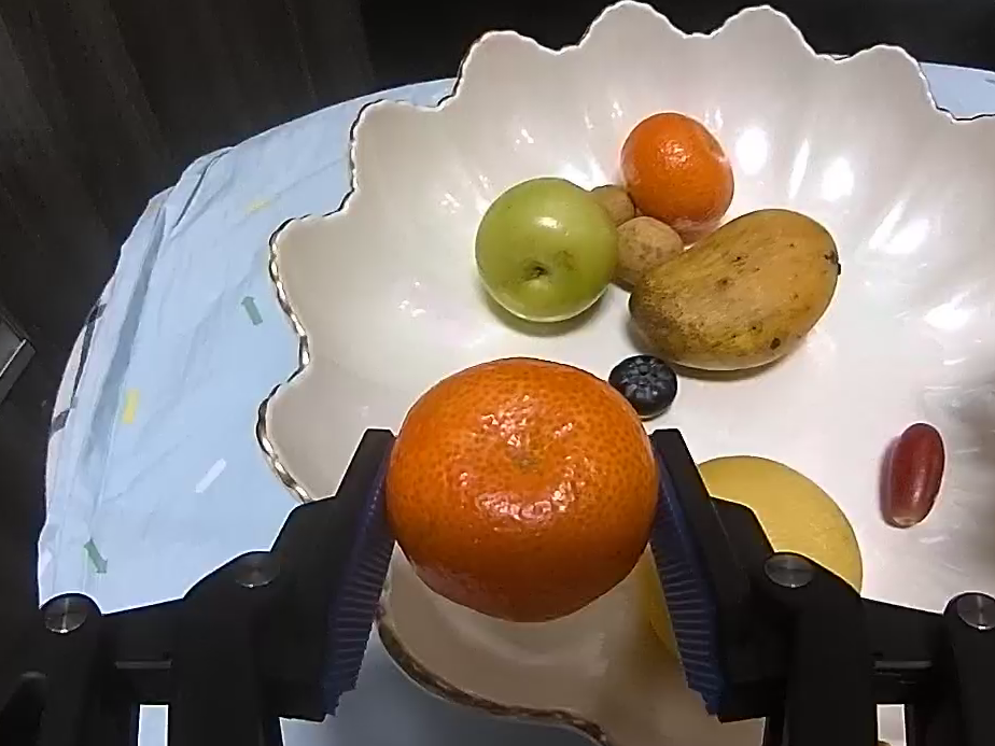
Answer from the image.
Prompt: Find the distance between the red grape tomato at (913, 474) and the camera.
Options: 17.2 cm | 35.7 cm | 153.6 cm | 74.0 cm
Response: 17.2 cm

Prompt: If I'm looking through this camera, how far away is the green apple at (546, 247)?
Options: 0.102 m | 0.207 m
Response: 0.207 m

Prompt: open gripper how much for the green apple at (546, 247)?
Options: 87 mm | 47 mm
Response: 47 mm

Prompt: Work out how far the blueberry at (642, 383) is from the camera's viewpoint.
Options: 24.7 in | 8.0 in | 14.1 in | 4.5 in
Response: 8.0 in

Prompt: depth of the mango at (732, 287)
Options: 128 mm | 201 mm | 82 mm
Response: 201 mm

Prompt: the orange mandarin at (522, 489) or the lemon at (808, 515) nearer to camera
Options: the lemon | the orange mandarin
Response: the orange mandarin

